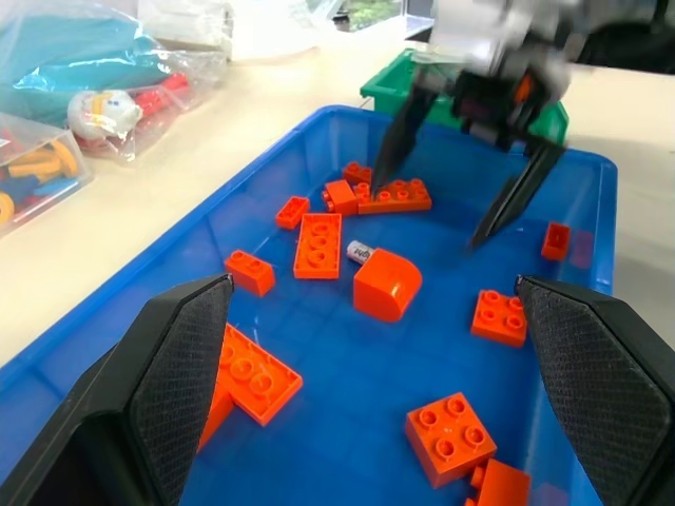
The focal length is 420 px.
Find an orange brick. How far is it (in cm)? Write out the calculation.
Location: (450, 442)
Edges: (417, 453), (480, 422)
Apparent size = sqrt((480 - 417)**2 + (453 - 422)**2) = 70 px
Real size ~ 3.2 cm
Depth = focal length * real size / apparent size = 420 * 3.2 / 70 = 19.2 cm
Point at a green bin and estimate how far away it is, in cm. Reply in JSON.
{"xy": [387, 94], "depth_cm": 33.0}
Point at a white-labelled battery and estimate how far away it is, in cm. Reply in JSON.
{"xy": [354, 248], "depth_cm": 27.9}
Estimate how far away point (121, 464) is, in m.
0.058
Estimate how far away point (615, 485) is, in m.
0.065
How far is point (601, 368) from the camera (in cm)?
6.9
